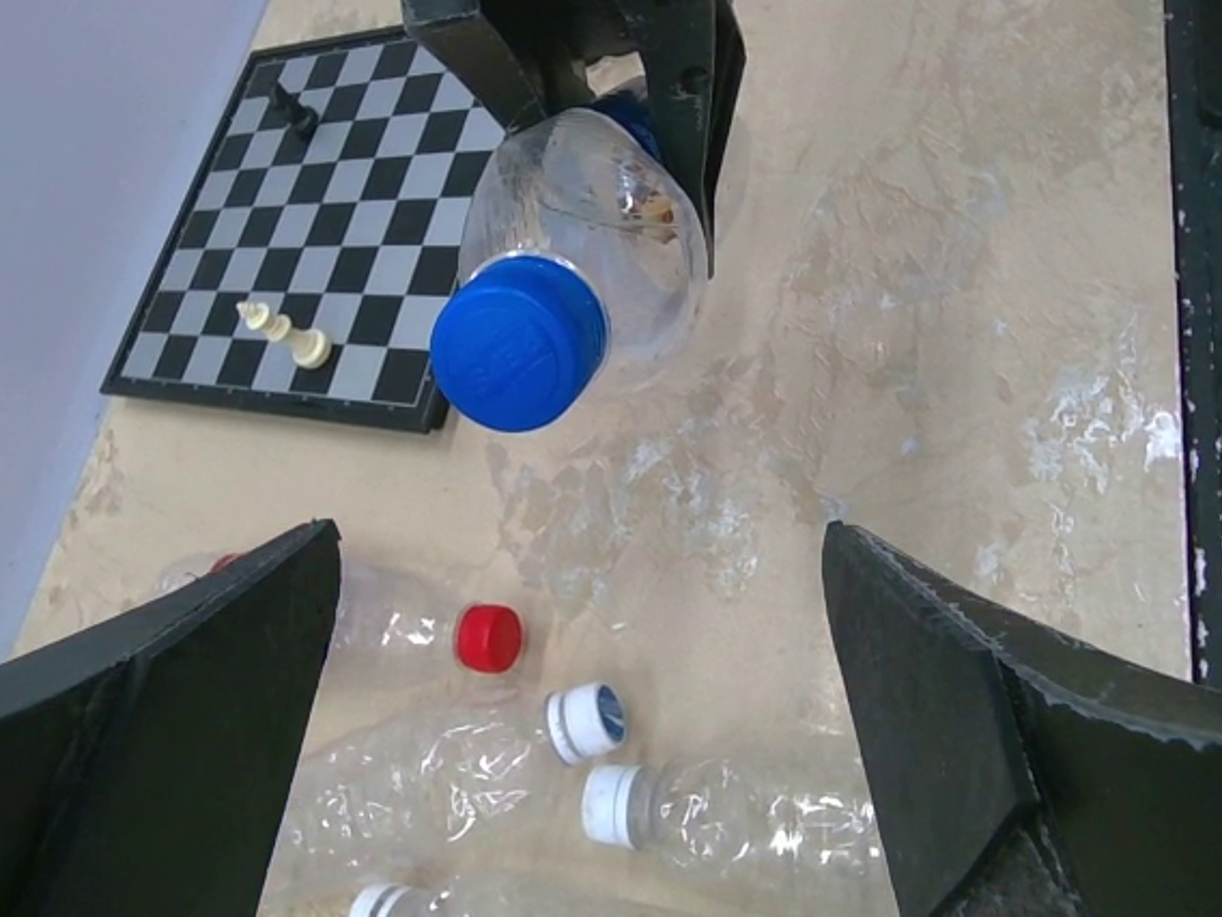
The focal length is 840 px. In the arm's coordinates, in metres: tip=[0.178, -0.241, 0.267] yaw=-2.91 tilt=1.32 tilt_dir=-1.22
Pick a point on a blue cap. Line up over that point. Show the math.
Blue cap: at (517, 347)
Going straight down, the gripper lands at: (855, 698)
Offset right in the picture: about -0.009 m
Offset up in the picture: about 0.038 m
Picture right, in the arm's axes = (cos(yaw), sin(yaw)) = (cos(-2.91), sin(-2.91)) = (-0.973, -0.230)
Picture up, in the arm's axes = (-sin(yaw), cos(yaw)) = (0.230, -0.973)
Move = offset right * picture right + offset up * picture up = -0.009 * (-0.973, -0.230) + 0.038 * (0.230, -0.973) = (0.017, -0.035) m
Target = tip + move = (0.178, -0.241) + (0.017, -0.035) = (0.195, -0.276) m
Length of the move = sqrt(0.017^2 + (-0.035)^2) = 0.039 m
Lined up before moving (within 0.02 m)? 0.039 >= 0.02, so no
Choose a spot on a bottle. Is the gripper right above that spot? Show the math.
Bottle: at (422, 782)
Going straight down, the gripper lands at: (855, 698)
Offset right in the picture: about -0.179 m
Offset up in the picture: about -0.031 m
Picture right, in the arm's axes = (cos(yaw), sin(yaw)) = (cos(-2.91), sin(-2.91)) = (-0.973, -0.230)
Picture up, in the arm's axes = (-sin(yaw), cos(yaw)) = (0.230, -0.973)
Move = offset right * picture right + offset up * picture up = -0.179 * (-0.973, -0.230) + (-0.031) * (0.230, -0.973) = (0.167, 0.071) m
Target = tip + move = (0.178, -0.241) + (0.167, 0.071) = (0.345, -0.170) m
Length of the move = sqrt(0.167^2 + 0.071^2) = 0.181 m
Lined up (within 0.02 m)? 0.181 >= 0.02, so no
